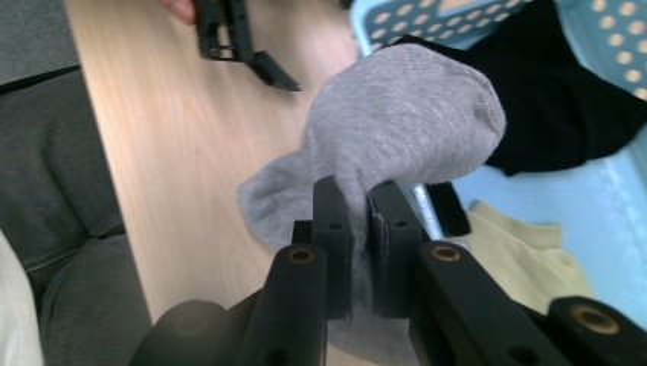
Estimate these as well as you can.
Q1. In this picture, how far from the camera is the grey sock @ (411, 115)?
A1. ~10.5 centimetres.

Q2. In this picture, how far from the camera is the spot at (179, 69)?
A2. ~26.7 centimetres.

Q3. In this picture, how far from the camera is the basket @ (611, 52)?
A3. ~25.2 centimetres.

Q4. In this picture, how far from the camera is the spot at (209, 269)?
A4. ~25.1 centimetres.

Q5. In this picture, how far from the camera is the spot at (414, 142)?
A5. ~10.4 centimetres.

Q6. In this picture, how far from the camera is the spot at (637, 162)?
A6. ~25.5 centimetres.

